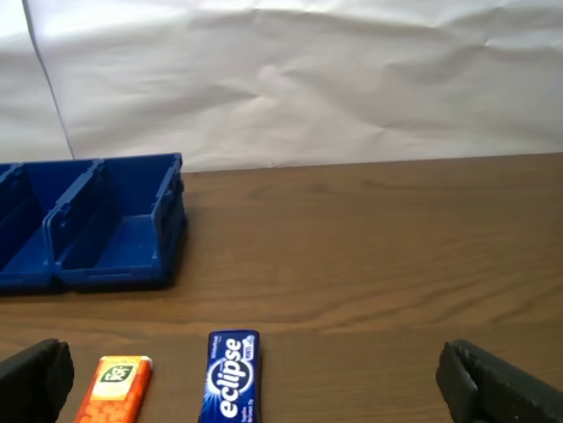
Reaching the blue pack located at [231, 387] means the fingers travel 2.1 centimeters left, 14.6 centimeters down and 10.1 centimeters forward.
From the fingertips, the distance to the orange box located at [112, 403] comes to 20.8 centimeters.
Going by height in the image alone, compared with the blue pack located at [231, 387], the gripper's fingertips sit higher.
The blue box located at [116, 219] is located 42.5 centimeters from the end effector's fingertips.
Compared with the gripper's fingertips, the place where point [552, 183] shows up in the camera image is higher.
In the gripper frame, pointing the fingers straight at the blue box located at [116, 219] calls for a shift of 18.4 centimeters left and 15.6 centimeters down.
